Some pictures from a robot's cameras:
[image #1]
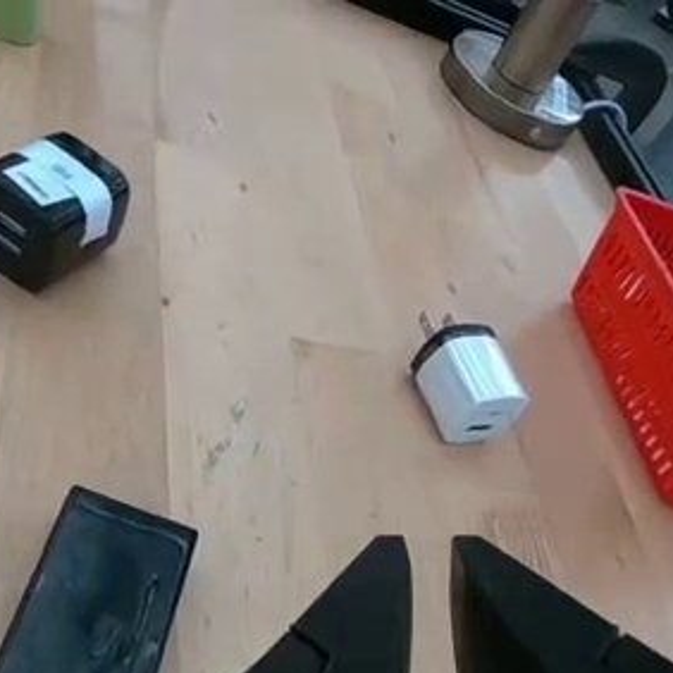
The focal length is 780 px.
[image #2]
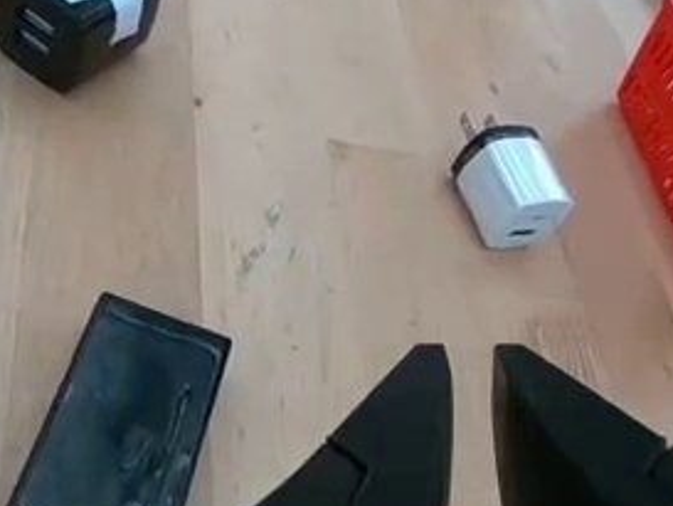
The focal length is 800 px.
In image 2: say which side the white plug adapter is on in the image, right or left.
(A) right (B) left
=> (A)
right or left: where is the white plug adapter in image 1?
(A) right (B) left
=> (A)
